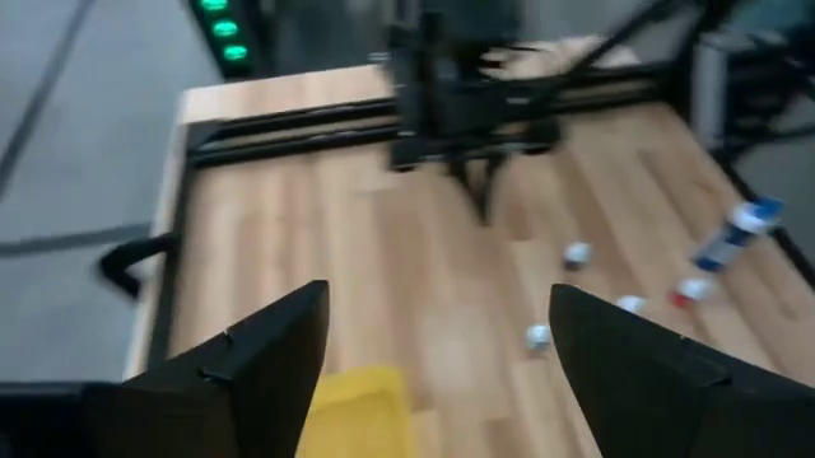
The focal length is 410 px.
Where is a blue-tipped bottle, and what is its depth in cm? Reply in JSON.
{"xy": [754, 215], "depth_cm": 40.8}
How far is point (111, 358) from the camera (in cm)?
121.6
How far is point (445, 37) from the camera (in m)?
0.38
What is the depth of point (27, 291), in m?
1.33
